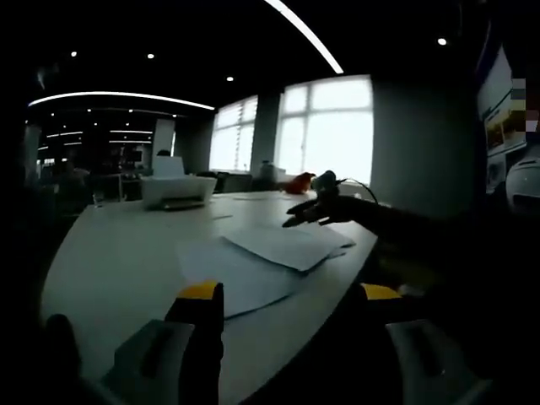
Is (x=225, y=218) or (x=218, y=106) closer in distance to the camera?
(x=225, y=218)

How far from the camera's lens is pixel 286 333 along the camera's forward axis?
0.187 m

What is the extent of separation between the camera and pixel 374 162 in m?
2.131

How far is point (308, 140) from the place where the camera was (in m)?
2.747

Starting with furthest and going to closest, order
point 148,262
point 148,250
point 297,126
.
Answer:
point 297,126 > point 148,250 > point 148,262

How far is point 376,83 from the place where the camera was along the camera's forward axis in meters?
1.932

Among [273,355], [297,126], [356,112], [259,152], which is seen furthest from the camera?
[259,152]

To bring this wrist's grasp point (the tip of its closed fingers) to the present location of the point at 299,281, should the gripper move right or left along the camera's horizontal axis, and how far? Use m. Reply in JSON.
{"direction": "right", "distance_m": 0.033}

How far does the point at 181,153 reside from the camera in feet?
19.194

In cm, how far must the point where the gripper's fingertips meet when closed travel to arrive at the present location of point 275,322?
14.2

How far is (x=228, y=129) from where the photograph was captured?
13.147ft

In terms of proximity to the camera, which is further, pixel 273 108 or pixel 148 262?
pixel 273 108

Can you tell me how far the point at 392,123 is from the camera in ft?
6.250

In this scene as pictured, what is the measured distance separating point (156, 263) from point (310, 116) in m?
2.937

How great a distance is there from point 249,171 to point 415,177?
298.2 cm

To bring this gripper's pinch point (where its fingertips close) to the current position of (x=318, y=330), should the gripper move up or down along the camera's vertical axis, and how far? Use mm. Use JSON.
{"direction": "down", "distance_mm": 122}

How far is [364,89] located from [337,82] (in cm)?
47.3

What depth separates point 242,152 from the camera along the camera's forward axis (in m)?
3.708

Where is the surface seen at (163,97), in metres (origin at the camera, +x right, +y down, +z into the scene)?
(-2.674, -2.330, 2.735)

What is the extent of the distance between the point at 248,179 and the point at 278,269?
1685 mm

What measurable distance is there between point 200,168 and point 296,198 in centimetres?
442.6

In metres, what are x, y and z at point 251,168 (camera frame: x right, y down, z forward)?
(-0.671, -0.699, 3.529)

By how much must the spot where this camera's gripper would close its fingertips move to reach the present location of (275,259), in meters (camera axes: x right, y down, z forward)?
(-0.017, 0.080, 0.271)

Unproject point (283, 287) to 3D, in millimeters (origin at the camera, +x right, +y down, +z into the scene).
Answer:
(-2, 152, 296)

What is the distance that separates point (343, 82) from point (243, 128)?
2.357 meters

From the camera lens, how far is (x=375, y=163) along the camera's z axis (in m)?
2.127

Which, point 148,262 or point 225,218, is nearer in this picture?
point 148,262
